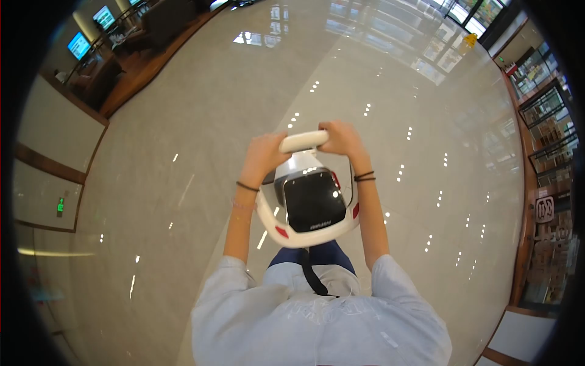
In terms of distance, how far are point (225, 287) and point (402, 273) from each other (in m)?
0.333

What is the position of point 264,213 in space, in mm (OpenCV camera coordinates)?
(-77, 50, 404)

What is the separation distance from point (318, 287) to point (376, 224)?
238 millimetres

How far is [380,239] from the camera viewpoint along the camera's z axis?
1.205 ft

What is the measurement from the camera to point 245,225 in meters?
0.365

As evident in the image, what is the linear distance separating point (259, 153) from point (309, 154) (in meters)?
0.288

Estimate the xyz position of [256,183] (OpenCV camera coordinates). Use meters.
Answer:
(-0.085, -0.013, 0.367)

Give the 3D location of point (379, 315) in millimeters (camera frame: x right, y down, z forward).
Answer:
(125, 195, 224)

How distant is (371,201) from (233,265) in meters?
0.319

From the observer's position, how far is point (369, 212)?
380mm

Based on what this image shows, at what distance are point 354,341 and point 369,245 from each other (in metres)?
0.229

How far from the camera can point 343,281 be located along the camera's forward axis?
1.673 ft

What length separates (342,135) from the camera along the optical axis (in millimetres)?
383

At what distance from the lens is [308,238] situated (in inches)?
16.38

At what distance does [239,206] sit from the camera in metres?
0.356

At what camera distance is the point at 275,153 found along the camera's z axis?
387mm

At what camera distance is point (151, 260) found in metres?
1.296

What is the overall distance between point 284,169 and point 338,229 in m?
0.250
